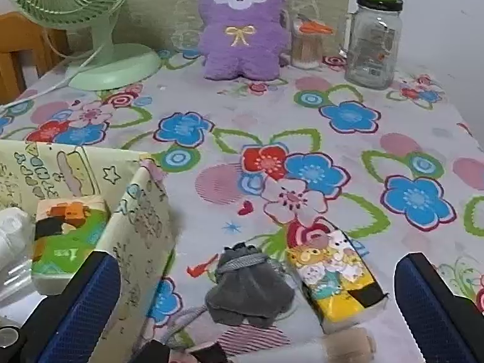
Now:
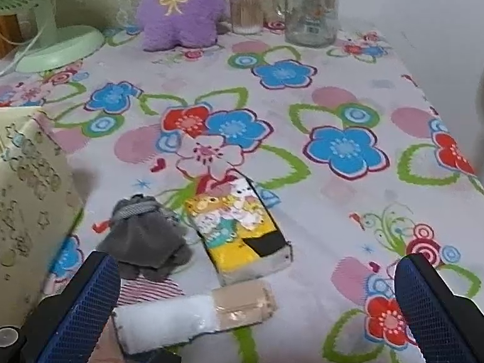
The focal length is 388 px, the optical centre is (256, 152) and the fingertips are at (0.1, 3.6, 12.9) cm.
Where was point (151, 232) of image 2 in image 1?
[264, 284]
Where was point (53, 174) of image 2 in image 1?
[157, 221]
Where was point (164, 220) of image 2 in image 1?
[273, 272]
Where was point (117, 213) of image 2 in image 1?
[227, 264]
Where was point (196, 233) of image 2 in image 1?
[299, 283]
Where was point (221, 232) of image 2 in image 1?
[327, 284]
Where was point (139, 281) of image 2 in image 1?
[244, 327]
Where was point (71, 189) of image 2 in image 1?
[168, 233]
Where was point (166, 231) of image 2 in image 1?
[278, 283]
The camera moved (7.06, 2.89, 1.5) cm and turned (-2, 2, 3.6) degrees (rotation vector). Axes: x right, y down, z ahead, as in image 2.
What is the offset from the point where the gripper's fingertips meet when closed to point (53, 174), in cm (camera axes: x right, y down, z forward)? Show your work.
Same point in image 1: (157, 221)
Lens distortion: too large to triangulate
Estimated depth ≈ 25.5 cm
Right of the camera ≈ -14.8 cm
Down from the camera ≈ 1.6 cm
Offset = (right, down, depth) - fingertips = (-14.8, 1.6, 25.5) - (0.1, 3.6, 12.9) = (-14.9, -2.0, 12.6) cm
Would closing now pinch that exact spot? no
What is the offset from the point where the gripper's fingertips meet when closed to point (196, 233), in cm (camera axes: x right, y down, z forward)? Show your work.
Same point in image 1: (299, 283)
Lens distortion: small
Corrected for the turn = (299, 283) rotated by (2, -2, -3.6) degrees = (293, 265)
Disparity in x = 293 - 196 = 97 px
Pixels from centre = 293 - 256 = 37 px
Depth = (focal length * move right - pixels from centre * move ahead) / disparity = (388 * 7.06 - 37 * 1.5) / 97 = (2739.28 - 55.5) / 97 = 2683.78 / 97 = 27.7 cm
Right of the camera = (x - centre x) * depth / focal length = (196 - 256) * 27.7 / 388 = -4.3 cm
Down from the camera = (y - centre y) * depth / focal length = (233 - 152) * 27.7 / 388 = 5.8 cm
Offset = (right, down, depth) - fingertips = (-4.3, 5.8, 27.7) - (0.1, 3.6, 12.9) = (-4.4, 2.2, 14.8) cm
Would closing now pinch that exact spot? no
